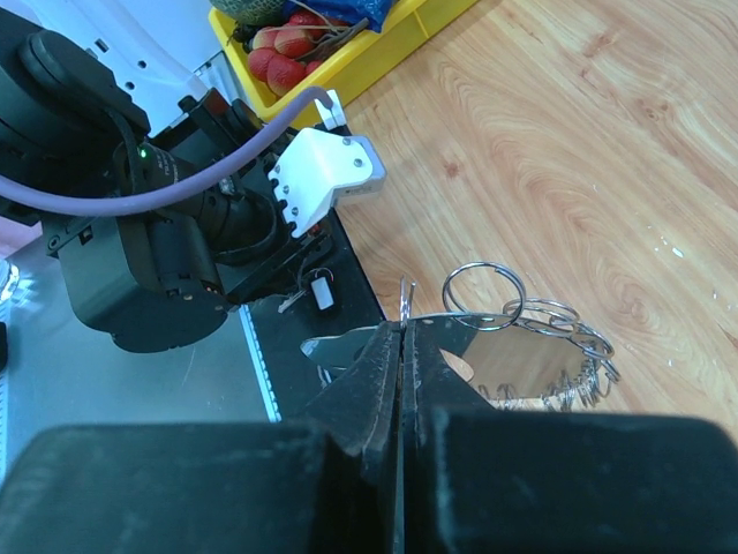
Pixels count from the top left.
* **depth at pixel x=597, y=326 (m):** 0.337
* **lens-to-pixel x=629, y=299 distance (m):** 0.333
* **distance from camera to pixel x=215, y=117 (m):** 0.387
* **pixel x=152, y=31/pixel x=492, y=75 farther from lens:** pixel x=152, y=31
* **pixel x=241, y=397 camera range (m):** 0.456
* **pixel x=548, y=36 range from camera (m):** 0.450
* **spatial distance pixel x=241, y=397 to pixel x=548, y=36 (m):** 0.438
